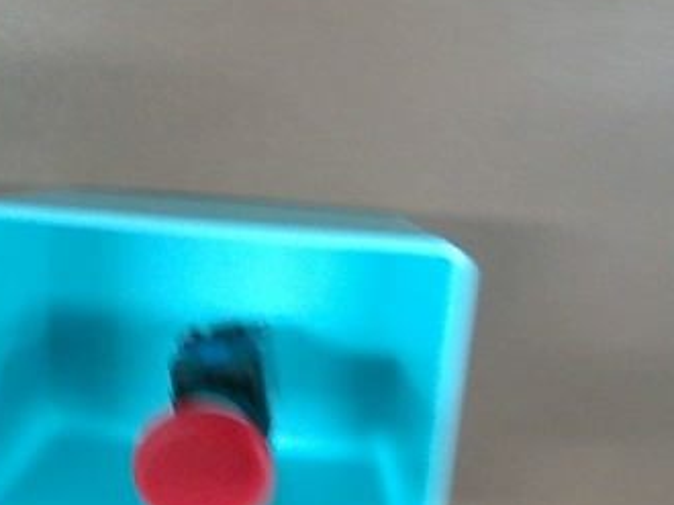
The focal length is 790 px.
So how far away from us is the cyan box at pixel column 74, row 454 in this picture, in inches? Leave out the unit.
11.0
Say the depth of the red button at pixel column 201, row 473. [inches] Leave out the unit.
8.4
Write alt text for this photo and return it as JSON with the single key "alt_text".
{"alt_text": "Blurry photo of a black object with a round red top in an open cyan box on a brownish-grey surface"}
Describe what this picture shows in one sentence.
A blurry view from above shows an open cyan box on a brownish-grey surface, with a black object that has a round red top in it.
